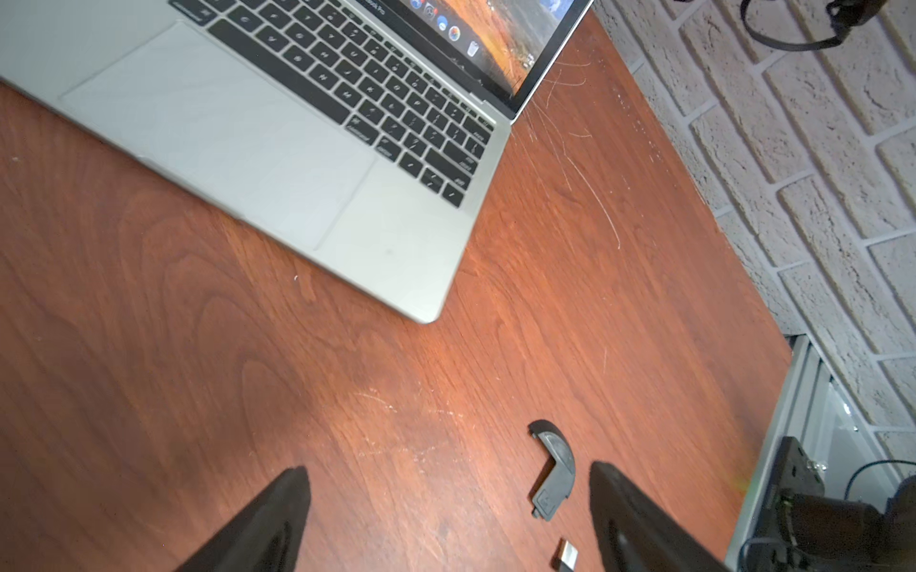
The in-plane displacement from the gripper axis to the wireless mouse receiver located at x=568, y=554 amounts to 8 centimeters to the right and 16 centimeters down.
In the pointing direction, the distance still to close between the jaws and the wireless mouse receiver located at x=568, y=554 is 6 centimeters.
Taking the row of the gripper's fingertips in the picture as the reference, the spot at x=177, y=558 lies below it.
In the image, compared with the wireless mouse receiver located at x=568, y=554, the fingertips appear higher.
